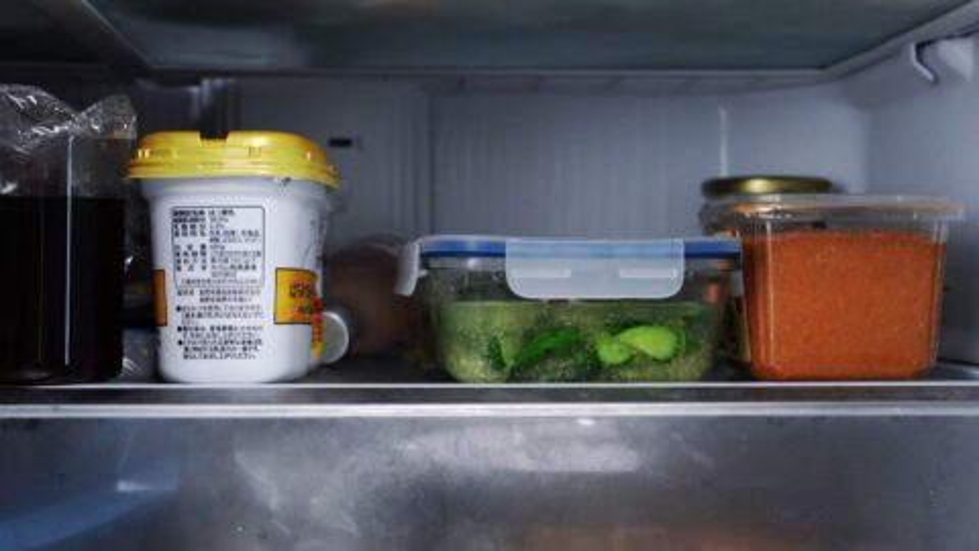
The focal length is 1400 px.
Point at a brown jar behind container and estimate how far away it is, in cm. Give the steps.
Pixel: (723, 229)
Endpoints: (725, 358), (759, 176)
Span in pixels = √((759 - 725)² + (358 - 176)²) = 185 px
Physical span ≈ 9.7 cm
Depth = focal length × physical span / span in pixels = 1400 × 9.7 / 185 = 73.4 cm
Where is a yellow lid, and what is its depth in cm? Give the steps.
Pixel: (231, 156)
Endpoints: (135, 154), (329, 162)
Span in pixels = √((329 - 135)² + (162 - 154)²) = 194 px
Physical span ≈ 9.0 cm
Depth = focal length × physical span / span in pixels = 1400 × 9.0 / 194 = 64.9 cm
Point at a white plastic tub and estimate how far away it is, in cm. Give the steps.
Pixel: (237, 256)
Endpoints: (231, 135), (241, 382)
Span in pixels = √((241 - 231)² + (382 - 135)²) = 247 px
Physical span ≈ 11.6 cm
Depth = focal length × physical span / span in pixels = 1400 × 11.6 / 247 = 65.7 cm
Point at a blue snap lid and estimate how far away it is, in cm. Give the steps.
Pixel: (570, 247)
Endpoints: (419, 243), (737, 247)
Span in pixels = √((737 - 419)² + (247 - 243)²) = 318 px
Physical span ≈ 15.4 cm
Depth = focal length × physical span / span in pixels = 1400 × 15.4 / 318 = 67.8 cm
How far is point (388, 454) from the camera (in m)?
0.615
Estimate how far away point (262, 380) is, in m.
0.663
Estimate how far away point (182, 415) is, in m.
0.612
